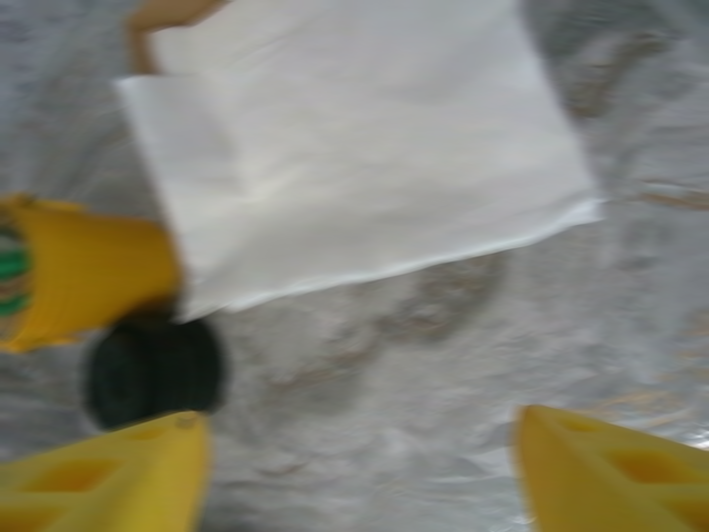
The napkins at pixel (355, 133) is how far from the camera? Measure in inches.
10.6

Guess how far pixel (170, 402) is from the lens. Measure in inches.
11.6

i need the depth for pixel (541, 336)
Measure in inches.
10.3

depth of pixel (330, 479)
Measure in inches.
12.3

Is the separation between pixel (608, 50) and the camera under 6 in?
no

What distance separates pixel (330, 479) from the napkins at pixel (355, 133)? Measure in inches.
9.5

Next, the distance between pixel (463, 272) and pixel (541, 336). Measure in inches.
2.4

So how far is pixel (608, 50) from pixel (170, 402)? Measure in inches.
13.9

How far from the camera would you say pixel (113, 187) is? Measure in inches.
15.2

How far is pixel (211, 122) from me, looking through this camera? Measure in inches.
12.3

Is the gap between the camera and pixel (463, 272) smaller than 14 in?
yes

